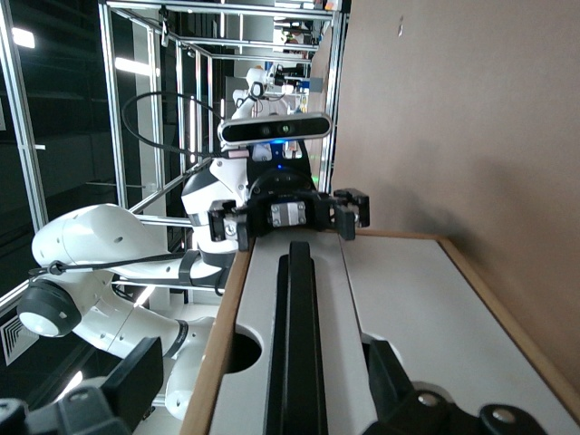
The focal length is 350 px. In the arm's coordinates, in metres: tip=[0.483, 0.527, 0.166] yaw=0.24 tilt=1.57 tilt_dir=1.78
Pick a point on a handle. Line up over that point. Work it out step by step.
Handle: at (295, 344)
Where the gripper would land: right of the image
Gap right in the image ~ -0.002 m
Gap up in the image ~ 0.010 m
Image right, in the arm's axes = (cos(yaw), sin(yaw)) = (cos(0.24), sin(0.24)) = (0.971, 0.238)
Image up, in the arm's axes = (-sin(yaw), cos(yaw)) = (-0.238, 0.971)
Move = gap right * image right + gap up * image up = -0.002 * (0.971, 0.238) + 0.010 * (-0.238, 0.971) = (-0.004, 0.009) m
Goal = tip + move = (0.483, 0.527) + (-0.004, 0.009) = (0.479, 0.536) m
Length of the move = sqrt((-0.004)**2 + 0.009**2) = 0.010 m
Lined up already (within 0.02 m)? 0.010 < 0.02, so yes
